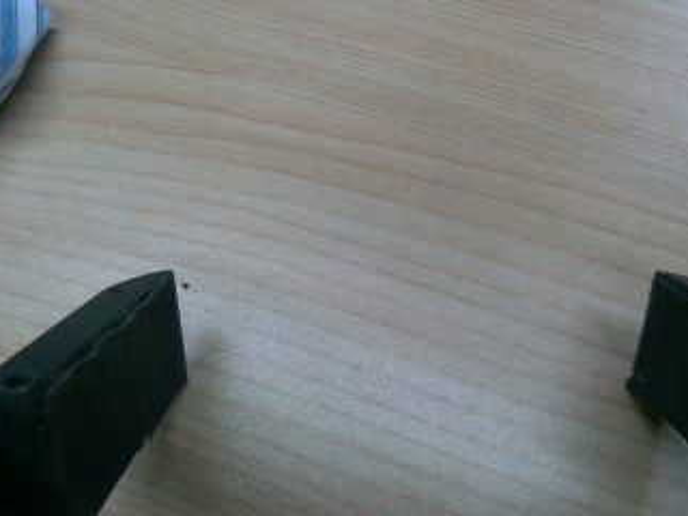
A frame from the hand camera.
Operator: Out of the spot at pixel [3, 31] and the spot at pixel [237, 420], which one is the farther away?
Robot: the spot at pixel [3, 31]
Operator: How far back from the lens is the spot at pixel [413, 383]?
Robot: 92 millimeters
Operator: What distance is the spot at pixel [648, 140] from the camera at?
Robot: 117 millimeters
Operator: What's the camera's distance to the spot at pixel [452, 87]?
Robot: 128 millimeters
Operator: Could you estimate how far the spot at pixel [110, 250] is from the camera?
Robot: 110 millimeters
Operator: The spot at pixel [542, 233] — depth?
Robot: 106 millimeters
